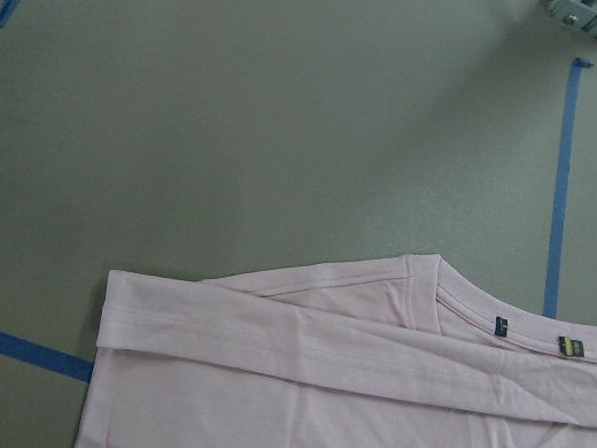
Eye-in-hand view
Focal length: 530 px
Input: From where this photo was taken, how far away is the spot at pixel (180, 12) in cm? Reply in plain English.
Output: Maybe 35.9 centimeters.
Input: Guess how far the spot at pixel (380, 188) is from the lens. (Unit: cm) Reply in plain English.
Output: It's about 35.7 centimeters away.
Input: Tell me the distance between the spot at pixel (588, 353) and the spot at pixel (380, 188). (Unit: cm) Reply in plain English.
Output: It's about 17.5 centimeters.
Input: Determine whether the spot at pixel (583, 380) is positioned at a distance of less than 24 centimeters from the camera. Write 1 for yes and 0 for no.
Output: 0
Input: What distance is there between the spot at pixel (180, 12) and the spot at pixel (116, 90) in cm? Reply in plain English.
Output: It's about 7.6 centimeters.
